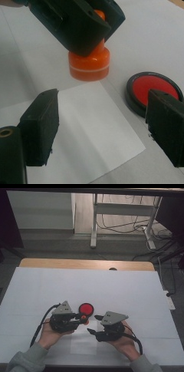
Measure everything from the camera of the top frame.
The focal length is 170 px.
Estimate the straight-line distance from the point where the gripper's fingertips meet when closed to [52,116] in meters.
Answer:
0.039

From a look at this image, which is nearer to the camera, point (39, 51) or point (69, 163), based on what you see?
point (69, 163)

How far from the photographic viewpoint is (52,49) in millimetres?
251

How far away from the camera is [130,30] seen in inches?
12.12

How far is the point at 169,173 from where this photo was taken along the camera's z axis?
152 mm

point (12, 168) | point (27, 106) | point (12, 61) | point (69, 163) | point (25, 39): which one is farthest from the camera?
point (25, 39)

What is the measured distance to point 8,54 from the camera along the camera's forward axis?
0.770 ft

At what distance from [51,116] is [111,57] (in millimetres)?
187

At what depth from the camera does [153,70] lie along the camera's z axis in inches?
9.61

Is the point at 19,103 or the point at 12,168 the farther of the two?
the point at 19,103

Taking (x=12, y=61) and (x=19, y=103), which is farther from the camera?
(x=12, y=61)

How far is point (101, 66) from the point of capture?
0.105 m

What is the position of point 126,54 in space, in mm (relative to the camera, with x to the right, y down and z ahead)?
(54, -58, 261)

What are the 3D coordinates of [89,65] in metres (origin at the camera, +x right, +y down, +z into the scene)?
(-0.002, -0.016, 0.103)

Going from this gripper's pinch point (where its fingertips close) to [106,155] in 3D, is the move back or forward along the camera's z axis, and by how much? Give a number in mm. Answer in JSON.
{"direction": "forward", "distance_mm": 44}

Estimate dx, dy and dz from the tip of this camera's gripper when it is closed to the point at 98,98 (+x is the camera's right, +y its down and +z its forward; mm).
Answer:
(2, 1, 87)

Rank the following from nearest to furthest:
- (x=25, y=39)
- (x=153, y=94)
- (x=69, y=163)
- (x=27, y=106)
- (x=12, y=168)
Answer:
(x=12, y=168) < (x=153, y=94) < (x=69, y=163) < (x=27, y=106) < (x=25, y=39)

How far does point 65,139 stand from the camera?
0.163 metres

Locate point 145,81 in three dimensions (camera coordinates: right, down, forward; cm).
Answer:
(6.7, -1.3, 21.0)

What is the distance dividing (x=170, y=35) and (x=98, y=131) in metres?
0.244

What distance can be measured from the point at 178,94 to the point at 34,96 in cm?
17.0

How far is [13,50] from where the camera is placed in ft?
0.790

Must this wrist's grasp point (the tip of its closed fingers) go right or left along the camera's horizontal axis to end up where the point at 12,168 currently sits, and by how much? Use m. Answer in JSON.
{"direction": "left", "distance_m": 0.029}

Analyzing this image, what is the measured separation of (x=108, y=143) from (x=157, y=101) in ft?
0.294

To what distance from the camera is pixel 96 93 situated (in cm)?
20.5

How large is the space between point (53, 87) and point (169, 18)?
29.8 centimetres

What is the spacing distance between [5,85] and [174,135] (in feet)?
0.622
